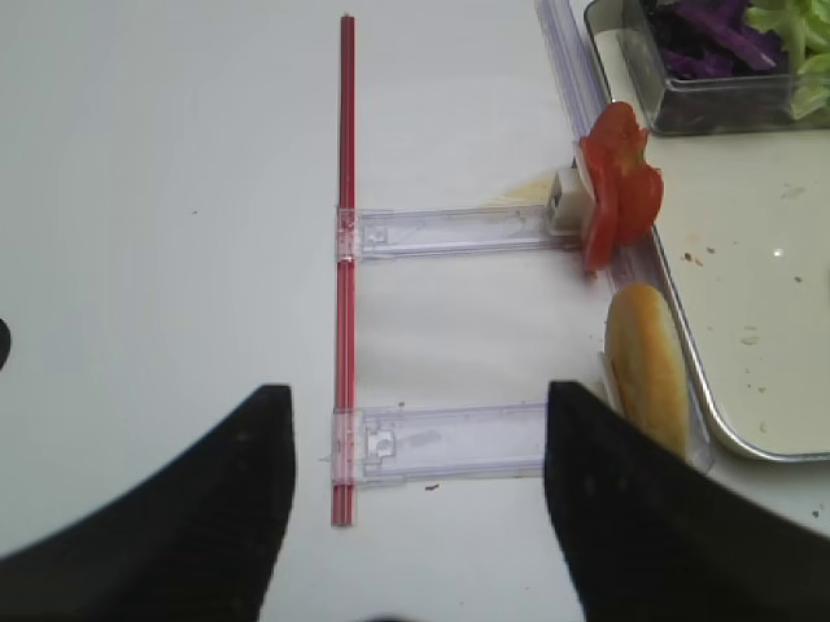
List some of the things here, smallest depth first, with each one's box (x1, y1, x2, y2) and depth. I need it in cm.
bread bun: [604, 282, 689, 459], 25.7 cm
red rod: [332, 14, 357, 526], 31.8 cm
red tomato slice: [616, 165, 664, 245], 35.1 cm
red tomato slice: [581, 137, 617, 272], 35.3 cm
red tomato slice: [589, 101, 648, 172], 38.2 cm
metal tray: [585, 0, 830, 463], 38.5 cm
clear plastic container: [586, 0, 830, 135], 42.3 cm
purple cabbage: [643, 0, 787, 79], 45.4 cm

